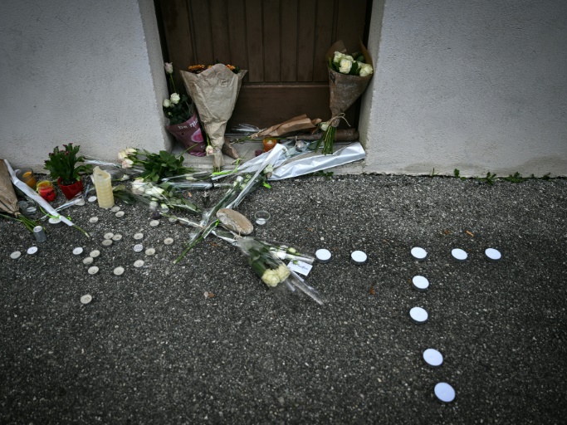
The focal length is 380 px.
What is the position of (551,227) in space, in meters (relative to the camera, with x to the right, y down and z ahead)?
(2.21, 0.13, 3.20)

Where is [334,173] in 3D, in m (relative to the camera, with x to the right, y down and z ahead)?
(0.50, -0.38, 3.75)

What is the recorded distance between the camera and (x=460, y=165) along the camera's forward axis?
12.3 ft

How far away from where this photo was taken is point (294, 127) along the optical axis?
373 centimetres

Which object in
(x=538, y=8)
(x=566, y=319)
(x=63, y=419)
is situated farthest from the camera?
(x=538, y=8)

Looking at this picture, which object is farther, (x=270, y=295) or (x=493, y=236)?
(x=493, y=236)

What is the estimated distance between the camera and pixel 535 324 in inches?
95.5

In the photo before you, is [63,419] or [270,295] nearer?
[63,419]

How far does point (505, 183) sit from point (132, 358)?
3.59 meters

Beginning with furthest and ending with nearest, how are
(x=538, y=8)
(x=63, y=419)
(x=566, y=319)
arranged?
(x=538, y=8), (x=566, y=319), (x=63, y=419)

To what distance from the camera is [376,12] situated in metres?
3.16

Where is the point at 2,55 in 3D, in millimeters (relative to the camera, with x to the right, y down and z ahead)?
(-2387, -1338, 3164)

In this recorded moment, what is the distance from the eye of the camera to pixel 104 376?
6.93ft

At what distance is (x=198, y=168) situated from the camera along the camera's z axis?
3.77 metres

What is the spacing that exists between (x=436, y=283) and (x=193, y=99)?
2.57 meters

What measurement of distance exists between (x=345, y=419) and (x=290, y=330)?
1.90 ft

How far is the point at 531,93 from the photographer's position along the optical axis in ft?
10.9

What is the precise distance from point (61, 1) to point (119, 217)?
1.77 m

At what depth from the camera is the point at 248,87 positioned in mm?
3774

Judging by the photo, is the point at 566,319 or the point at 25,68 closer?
the point at 566,319

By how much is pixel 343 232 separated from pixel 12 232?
271 cm

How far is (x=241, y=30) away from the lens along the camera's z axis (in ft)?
11.3

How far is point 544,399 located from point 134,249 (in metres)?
2.74
